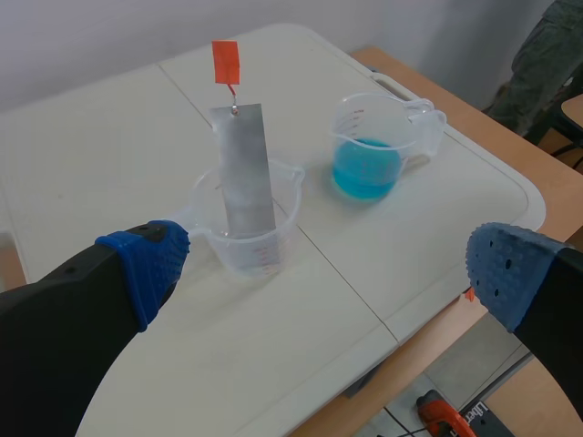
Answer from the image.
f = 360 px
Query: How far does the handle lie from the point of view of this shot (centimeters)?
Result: approx. 28.8 centimetres
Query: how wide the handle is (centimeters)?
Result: approx. 2.1 centimetres
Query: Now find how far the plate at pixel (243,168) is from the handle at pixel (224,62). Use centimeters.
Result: approx. 8.8 centimetres
